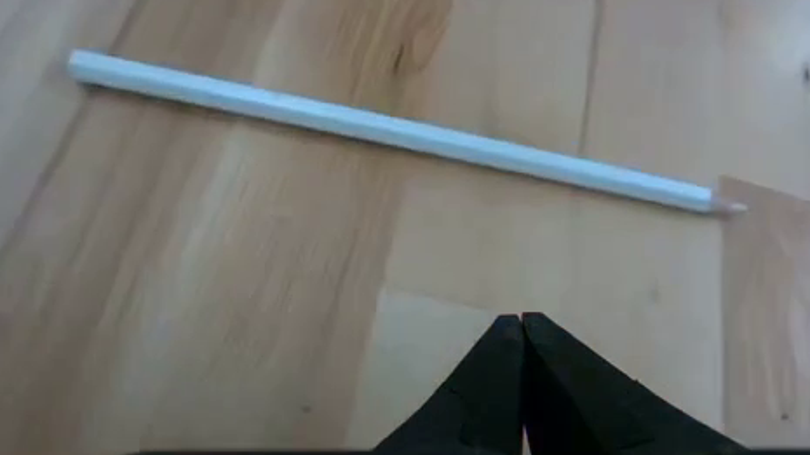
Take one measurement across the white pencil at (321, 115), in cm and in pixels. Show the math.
Physical size ≈ 17.9 cm
Edge pixels: (68, 62), (744, 206)
Apparent size = sqrt((744 - 68)^2 + (206 - 62)^2) = 691 px
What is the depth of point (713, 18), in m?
0.189
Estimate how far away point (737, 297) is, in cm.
15.0
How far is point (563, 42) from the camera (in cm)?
17.0
